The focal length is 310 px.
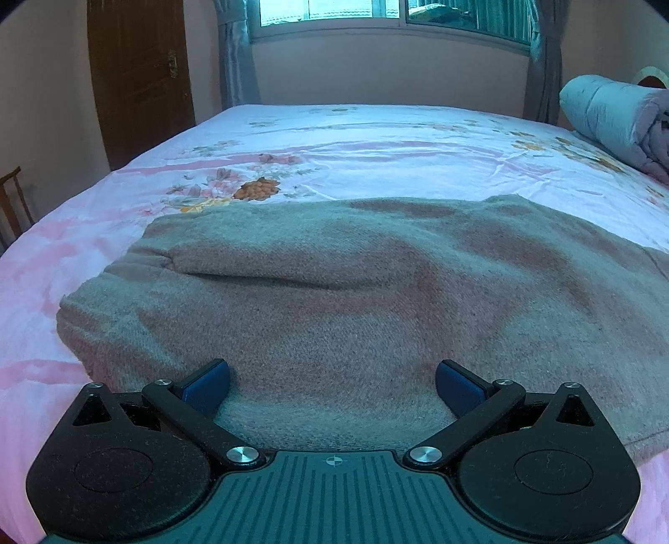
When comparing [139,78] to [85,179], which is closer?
[139,78]

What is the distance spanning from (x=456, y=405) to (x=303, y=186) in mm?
308

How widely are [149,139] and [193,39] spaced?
2.362 feet

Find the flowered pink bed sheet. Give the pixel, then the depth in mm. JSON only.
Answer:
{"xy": [376, 154], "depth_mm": 431}

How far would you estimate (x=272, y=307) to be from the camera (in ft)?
0.528

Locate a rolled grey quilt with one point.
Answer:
(615, 117)

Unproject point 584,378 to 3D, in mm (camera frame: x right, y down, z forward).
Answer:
(130, 46, 117)

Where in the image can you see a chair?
[8, 211]

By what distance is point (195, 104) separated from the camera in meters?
1.464

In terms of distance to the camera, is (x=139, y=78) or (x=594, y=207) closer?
(x=594, y=207)

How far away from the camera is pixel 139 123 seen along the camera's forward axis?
1.522m

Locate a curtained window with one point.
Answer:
(376, 13)

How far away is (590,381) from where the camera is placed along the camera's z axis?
115 mm

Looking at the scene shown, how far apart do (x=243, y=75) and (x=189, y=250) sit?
1586 mm

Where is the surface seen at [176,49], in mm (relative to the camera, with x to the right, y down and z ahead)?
(-914, -1399, 1229)

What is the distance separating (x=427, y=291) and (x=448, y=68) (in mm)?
1705

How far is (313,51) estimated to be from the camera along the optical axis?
4.224 feet

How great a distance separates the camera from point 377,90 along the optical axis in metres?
1.389

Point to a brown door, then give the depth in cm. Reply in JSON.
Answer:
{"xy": [138, 75], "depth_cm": 131.3}

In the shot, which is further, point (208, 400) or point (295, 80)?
point (295, 80)

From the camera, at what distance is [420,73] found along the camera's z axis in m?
1.303

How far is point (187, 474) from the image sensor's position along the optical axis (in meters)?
0.050
